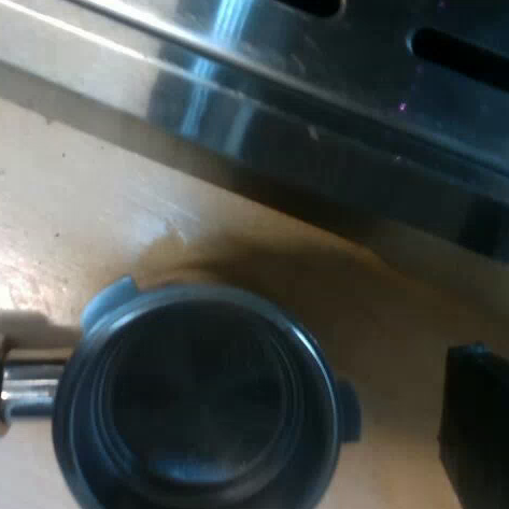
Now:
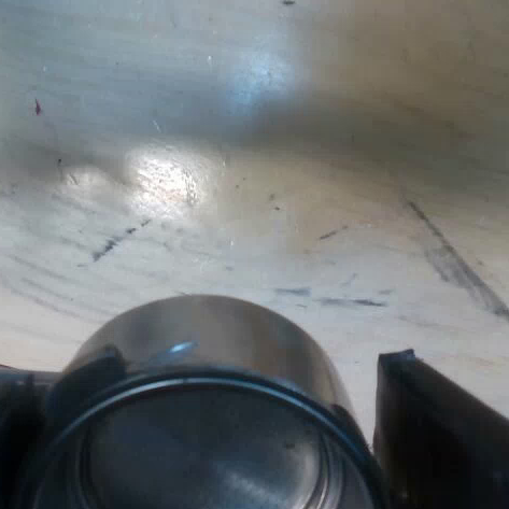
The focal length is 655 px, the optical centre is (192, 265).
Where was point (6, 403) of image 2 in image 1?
on the gripper
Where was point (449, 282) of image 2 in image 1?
out of view
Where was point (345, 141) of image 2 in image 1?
out of view
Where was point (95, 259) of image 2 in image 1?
out of view
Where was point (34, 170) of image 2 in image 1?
out of view
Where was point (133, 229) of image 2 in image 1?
out of view
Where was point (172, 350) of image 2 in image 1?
moved
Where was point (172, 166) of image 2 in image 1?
out of view
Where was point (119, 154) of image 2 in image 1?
out of view
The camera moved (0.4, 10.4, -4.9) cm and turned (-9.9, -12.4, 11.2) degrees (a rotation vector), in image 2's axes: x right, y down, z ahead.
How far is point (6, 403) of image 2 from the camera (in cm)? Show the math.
In image 1: it moves with the camera, so can't triangulate
Estimated depth ≈ 9.2 cm
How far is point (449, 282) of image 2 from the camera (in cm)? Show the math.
In image 1: out of view, so can't triangulate
Estimated depth ≈ 24.9 cm
